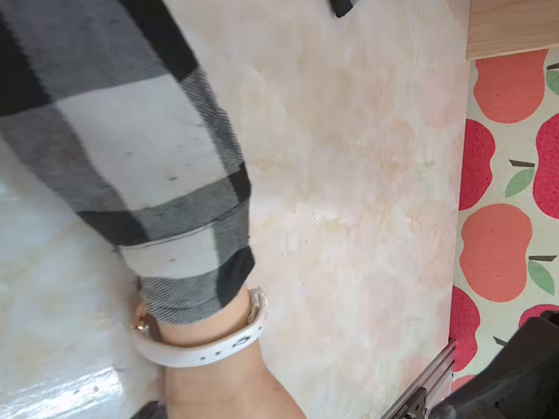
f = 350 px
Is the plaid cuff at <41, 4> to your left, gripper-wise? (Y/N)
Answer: Y.
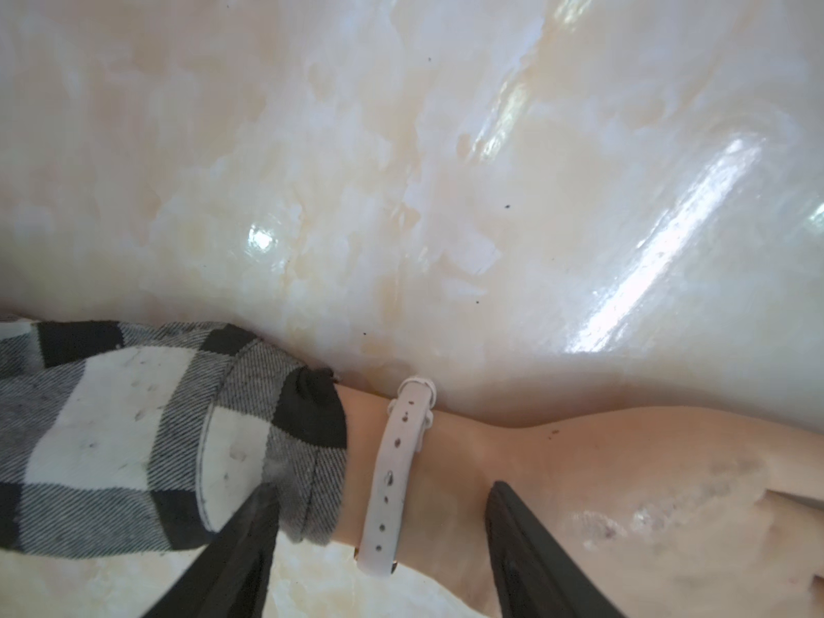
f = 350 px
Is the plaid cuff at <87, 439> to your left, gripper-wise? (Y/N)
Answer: Y.
